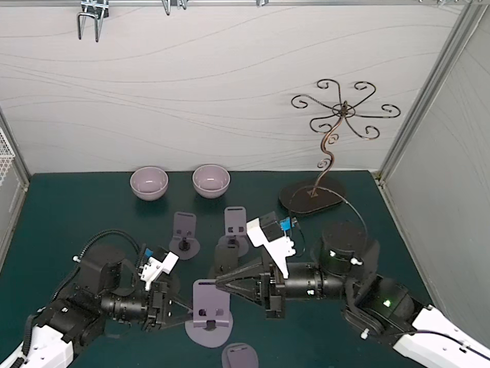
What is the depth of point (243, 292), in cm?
58.7
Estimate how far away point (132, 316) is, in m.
0.644
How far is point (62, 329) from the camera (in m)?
0.550
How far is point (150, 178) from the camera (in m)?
1.167
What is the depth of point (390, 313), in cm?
49.4
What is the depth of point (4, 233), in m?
1.153
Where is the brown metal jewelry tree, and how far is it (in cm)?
(299, 197), 116.9 cm
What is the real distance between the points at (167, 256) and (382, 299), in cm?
36.3
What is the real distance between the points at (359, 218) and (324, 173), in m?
0.689
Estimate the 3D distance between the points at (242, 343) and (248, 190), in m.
0.475
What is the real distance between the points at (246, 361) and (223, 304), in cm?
31.8
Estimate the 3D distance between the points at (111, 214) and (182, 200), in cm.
24.8
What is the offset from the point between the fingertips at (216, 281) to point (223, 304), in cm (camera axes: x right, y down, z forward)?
1.2, 3.9, 1.2
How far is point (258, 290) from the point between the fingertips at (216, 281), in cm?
6.6
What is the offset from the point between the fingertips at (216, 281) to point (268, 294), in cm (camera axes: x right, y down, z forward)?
7.6, 1.5, -2.7
